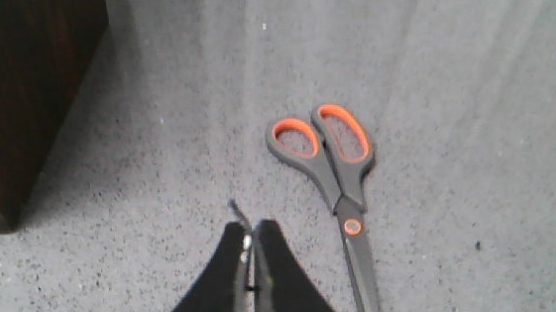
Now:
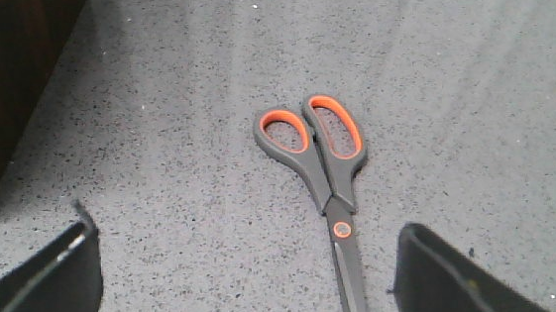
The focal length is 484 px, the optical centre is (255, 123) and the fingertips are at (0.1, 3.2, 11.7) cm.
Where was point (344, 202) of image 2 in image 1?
[353, 202]
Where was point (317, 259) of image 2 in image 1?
[330, 254]
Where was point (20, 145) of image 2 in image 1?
[49, 157]
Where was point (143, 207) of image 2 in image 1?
[164, 211]
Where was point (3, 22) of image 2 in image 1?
[34, 46]
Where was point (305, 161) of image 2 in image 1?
[315, 165]
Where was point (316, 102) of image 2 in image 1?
[325, 111]
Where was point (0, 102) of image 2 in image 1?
[32, 118]
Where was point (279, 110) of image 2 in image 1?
[290, 119]
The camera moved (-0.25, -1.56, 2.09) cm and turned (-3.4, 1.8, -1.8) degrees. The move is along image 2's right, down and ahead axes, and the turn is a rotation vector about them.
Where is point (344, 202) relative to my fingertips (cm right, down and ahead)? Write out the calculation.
Same point in image 1: (353, 202)
Lens distortion: small
Corrected for the turn = (353, 202) rotated by (3.4, -1.8, 1.8) degrees = (335, 175)
Shift in y = 175 - 202 = -27 px
Pixels from centre = 175 - 123 = 52 px
Depth = (focal length · move down - pixels from centre · move ahead) / shift = (484 · (-1.56) - 52 · 2.09) / (-27) = (-755.04 - 108.68) / (-27) = -863.72 / (-27) = 32.0 cm
Right of the camera = (x - centre x) · depth / focal length = (344 - 255) · 32.0 / 484 = 5.9 cm
Down from the camera = (y - centre y) · depth / focal length = (202 - 123) · 32.0 / 484 = 5.2 cm
Offset = (right, down, depth) - fingertips = (5.9, 5.2, 32.0) - (0.1, 3.2, 11.7) = (5.8, 2.0, 20.3) cm
Between the fingers? no
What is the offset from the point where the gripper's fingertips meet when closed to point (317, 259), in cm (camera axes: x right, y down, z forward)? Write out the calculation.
Same point in image 1: (330, 254)
Lens distortion: small
Corrected for the turn = (330, 254) rotated by (3.4, -1.8, 1.8) degrees = (310, 225)
Shift in y = 225 - 259 = -34 px
Pixels from centre = 225 - 123 = 102 px
Depth = (focal length · move down - pixels from centre · move ahead) / shift = (484 · (-1.56) - 102 · 2.09) / (-34) = (-755.04 - 213.18) / (-34) = -968.22 / (-34) = 28.5 cm
Right of the camera = (x - centre x) · depth / focal length = (317 - 255) · 28.5 / 484 = 3.7 cm
Down from the camera = (y - centre y) · depth / focal length = (259 - 123) · 28.5 / 484 = 8.0 cm
Offset = (right, down, depth) - fingertips = (3.7, 8.0, 28.5) - (0.1, 3.2, 11.7) = (3.6, 4.8, 16.8) cm
Between the fingers? no
